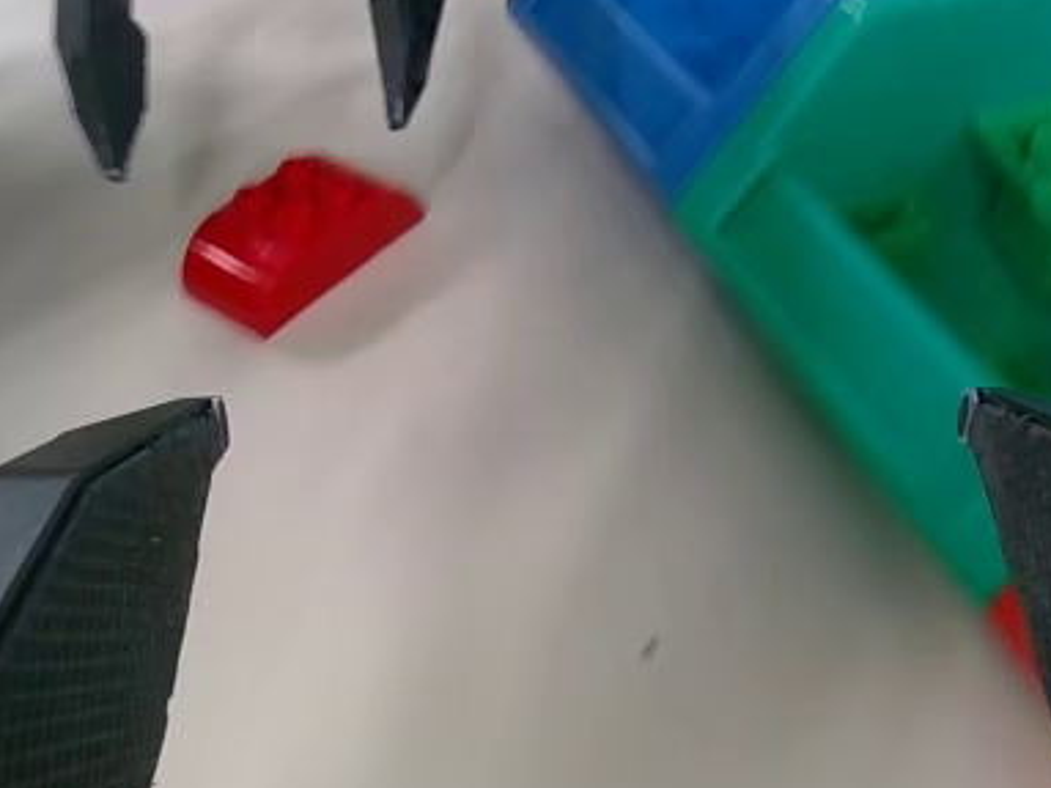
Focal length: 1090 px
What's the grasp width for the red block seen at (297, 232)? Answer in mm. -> 33
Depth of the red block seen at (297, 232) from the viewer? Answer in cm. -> 27.3
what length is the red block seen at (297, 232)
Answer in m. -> 0.054
